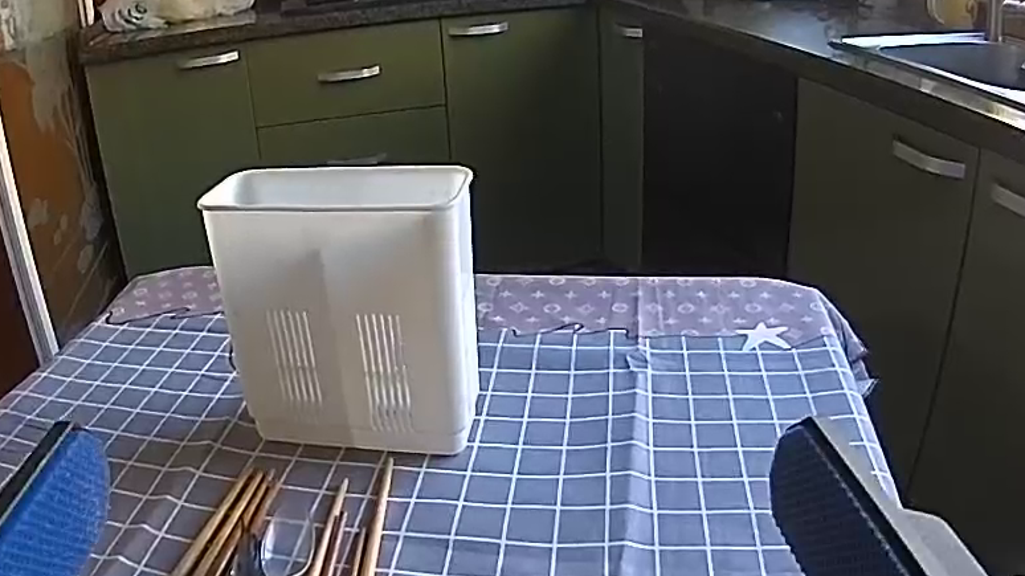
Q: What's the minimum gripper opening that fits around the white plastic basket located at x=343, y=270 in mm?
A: 141
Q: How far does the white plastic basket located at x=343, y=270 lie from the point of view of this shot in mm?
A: 425
